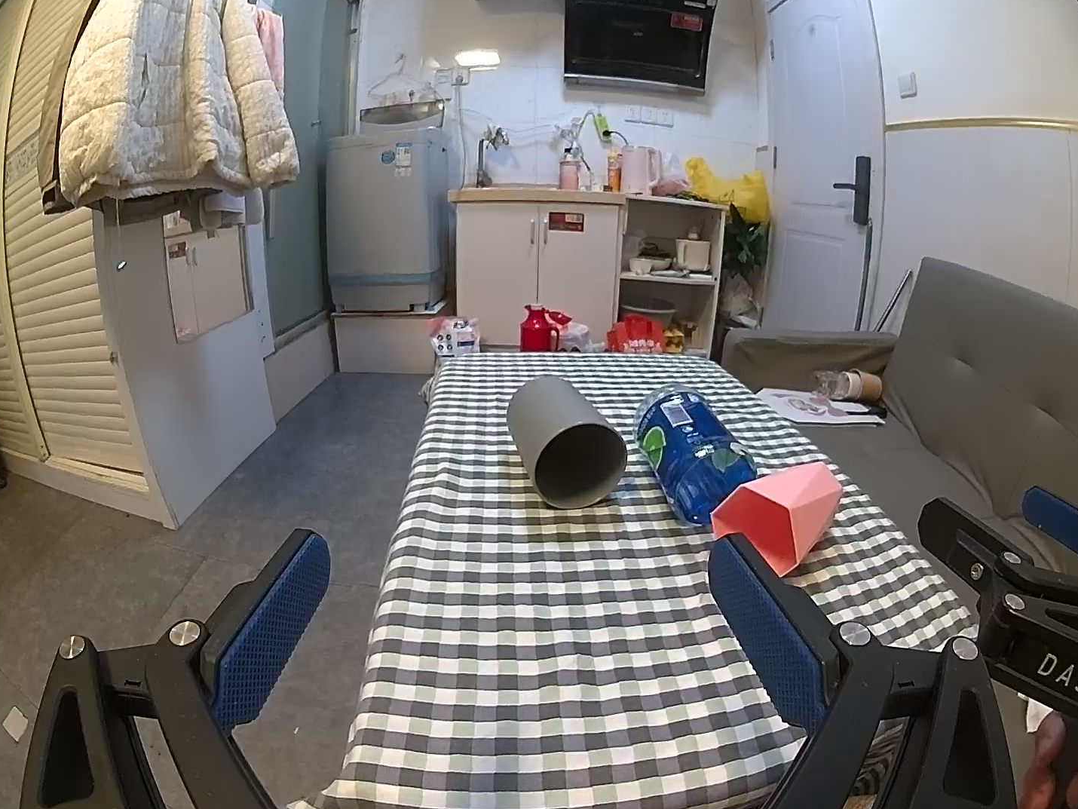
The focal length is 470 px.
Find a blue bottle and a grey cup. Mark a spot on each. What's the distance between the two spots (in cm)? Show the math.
Blue bottle: pixel (695, 457), depth ≈ 29.4 cm
Grey cup: pixel (574, 457), depth ≈ 37.5 cm
Gap across the image ≈ 7.4 cm
Depth gap = 37.5 - 29.4 = 8.1 cm
Total distance = sqrt(gap across the image^2 + depth gap^2) = sqrt(7.4^2 + 8.1^2) = 11.0 cm
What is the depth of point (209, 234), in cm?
104.9
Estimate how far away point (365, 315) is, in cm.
195.5
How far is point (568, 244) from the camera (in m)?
1.880
